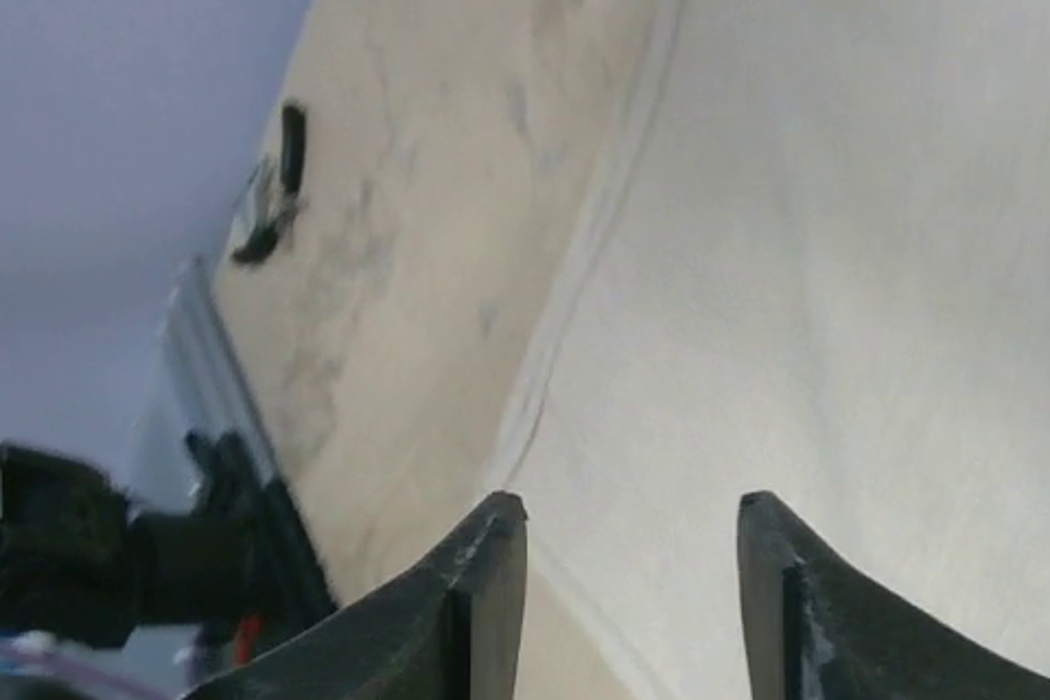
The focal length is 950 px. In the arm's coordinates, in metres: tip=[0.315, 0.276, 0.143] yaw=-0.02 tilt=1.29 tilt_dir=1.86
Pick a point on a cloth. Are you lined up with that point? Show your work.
Cloth: at (1044, 200)
Spot straight below the gripper: (998, 560)
Error right in the picture ≈ 0.023 m
Error up in the picture ≈ 0.085 m
Picture right, in the arm's axes = (cos(yaw), sin(yaw)) = (cos(-0.02), sin(-0.02)) = (1.000, -0.020)
Picture up, in the arm's axes = (-sin(yaw), cos(yaw)) = (0.020, 1.000)
Move = error right × picture right + error up × picture up = 0.023 × (1.000, -0.020) + 0.085 × (0.020, 1.000) = (0.025, 0.085) m
Goal = tip + move = (0.315, 0.276) + (0.025, 0.085) = (0.340, 0.361) m
Length of the move = √(0.025² + 0.085²) = 0.089 m
Lined up (within 0.02 m)? 0.089 ≥ 0.02, so no
